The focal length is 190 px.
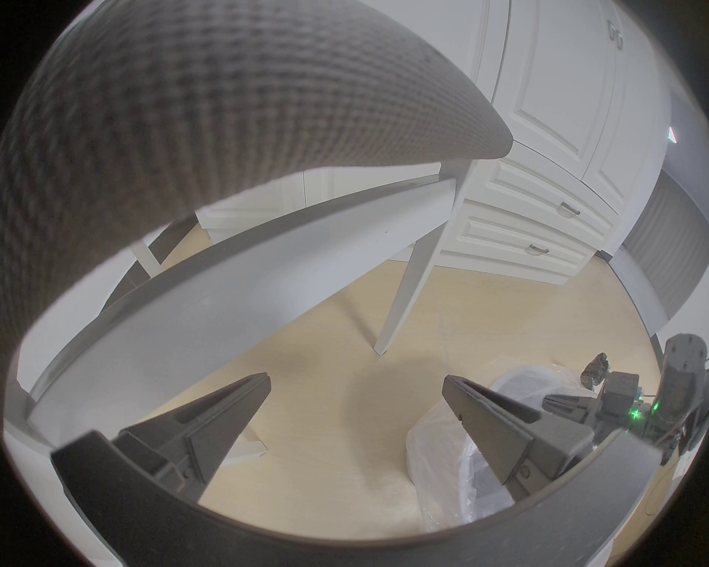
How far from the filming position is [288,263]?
0.066 m

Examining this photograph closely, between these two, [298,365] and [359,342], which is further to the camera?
[359,342]

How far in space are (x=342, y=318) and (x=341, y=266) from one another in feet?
1.341

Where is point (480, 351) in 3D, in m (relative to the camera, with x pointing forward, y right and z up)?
(0.443, 0.339, -0.181)

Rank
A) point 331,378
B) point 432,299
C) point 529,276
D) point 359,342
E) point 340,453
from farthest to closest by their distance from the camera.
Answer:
point 529,276 > point 432,299 > point 359,342 > point 331,378 > point 340,453

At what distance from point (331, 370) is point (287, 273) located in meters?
0.380

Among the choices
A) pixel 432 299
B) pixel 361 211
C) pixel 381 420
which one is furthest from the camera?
pixel 432 299

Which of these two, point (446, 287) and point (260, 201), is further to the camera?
point (446, 287)

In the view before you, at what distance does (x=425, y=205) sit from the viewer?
118 mm

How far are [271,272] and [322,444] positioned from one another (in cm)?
38.7

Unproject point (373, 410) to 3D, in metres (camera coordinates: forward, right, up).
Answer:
(0.344, 0.040, -0.257)

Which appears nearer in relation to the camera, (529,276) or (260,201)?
(260,201)

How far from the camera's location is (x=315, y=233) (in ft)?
0.227

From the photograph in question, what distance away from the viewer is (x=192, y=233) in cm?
66.8

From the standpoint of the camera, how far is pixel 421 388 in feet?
1.245

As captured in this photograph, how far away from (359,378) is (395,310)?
0.635 feet

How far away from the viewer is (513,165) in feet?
1.101

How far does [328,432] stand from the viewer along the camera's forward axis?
0.311 m

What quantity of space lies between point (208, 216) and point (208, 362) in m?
0.675

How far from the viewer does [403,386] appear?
381 millimetres

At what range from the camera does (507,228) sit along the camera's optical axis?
1.580 ft

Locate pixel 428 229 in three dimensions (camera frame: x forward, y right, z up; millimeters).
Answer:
(138, 56, 42)

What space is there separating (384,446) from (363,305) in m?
0.336
